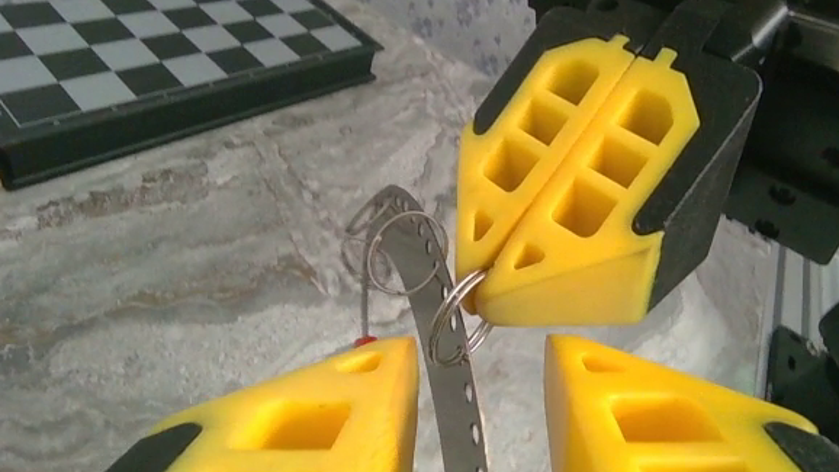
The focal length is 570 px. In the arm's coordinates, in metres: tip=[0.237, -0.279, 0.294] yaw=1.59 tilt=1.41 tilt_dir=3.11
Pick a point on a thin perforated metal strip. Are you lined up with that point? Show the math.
Thin perforated metal strip: pixel (439, 363)
Spot straight below the gripper: below the picture
Error right in the picture: about -0.001 m
Error up in the picture: about 0.018 m
Picture right, in the arm's axes = (cos(yaw), sin(yaw)) = (cos(1.59), sin(1.59)) = (-0.019, 1.000)
Picture up, in the arm's axes = (-sin(yaw), cos(yaw)) = (-1.000, -0.019)
Move = error right * picture right + error up * picture up = -0.001 * (-0.019, 1.000) + 0.018 * (-1.000, -0.019) = (-0.018, -0.001) m
New position = tip + move = (0.237, -0.279) + (-0.018, -0.001) = (0.219, -0.280) m
Length of the move = sqrt((-0.018)^2 + (-0.001)^2) = 0.018 m
Lined up (within 0.02 m)? 0.018 < 0.02, so yes
